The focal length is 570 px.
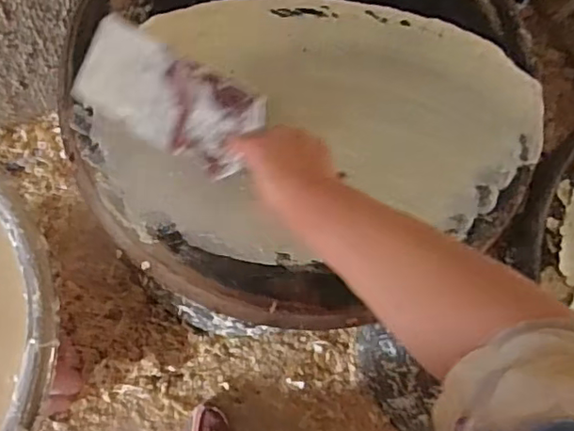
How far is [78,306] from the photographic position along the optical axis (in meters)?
1.210

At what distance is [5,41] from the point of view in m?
1.037

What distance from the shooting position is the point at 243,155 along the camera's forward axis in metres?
0.623

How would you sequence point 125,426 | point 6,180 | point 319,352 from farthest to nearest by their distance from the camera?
point 319,352 → point 125,426 → point 6,180

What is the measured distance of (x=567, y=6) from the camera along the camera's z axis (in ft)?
5.395

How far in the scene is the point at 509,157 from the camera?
2.509ft

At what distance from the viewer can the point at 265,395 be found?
1.303m

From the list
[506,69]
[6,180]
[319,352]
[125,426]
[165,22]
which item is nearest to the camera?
[6,180]

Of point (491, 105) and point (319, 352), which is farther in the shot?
point (319, 352)

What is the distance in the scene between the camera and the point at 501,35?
0.771m

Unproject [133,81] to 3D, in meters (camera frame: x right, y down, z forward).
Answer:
(-0.183, -0.155, 0.651)

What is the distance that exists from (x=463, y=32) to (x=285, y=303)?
0.400 m

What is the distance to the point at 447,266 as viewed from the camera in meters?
0.417

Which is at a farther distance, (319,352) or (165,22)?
(319,352)

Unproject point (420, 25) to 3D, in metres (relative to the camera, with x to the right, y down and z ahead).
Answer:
(0.154, -0.232, 0.765)

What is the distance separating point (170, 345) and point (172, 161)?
714 millimetres

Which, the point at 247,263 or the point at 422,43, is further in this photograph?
the point at 422,43

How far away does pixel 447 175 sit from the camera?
753mm

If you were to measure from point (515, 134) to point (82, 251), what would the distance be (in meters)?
0.934

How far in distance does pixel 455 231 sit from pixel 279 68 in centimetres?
28.9

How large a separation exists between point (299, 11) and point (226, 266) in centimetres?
33.1

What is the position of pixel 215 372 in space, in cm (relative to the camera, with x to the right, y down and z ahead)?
(-17.3, 36.2, 128.6)

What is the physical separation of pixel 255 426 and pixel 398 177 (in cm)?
77.2
